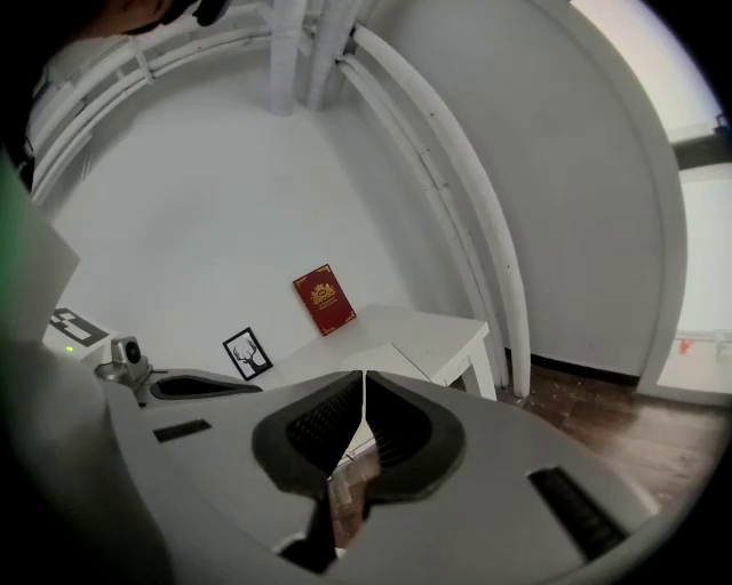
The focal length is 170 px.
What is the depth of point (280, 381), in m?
0.499
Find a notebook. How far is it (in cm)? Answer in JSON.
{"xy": [388, 357], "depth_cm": 36.6}
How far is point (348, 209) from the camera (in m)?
0.827
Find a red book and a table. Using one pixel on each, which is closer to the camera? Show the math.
Red book: pixel (325, 298), depth ≈ 74.1 cm
Table: pixel (440, 338), depth ≈ 33.0 cm
Depths: 33.0 < 74.1
Closer: table
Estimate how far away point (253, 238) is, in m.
0.675
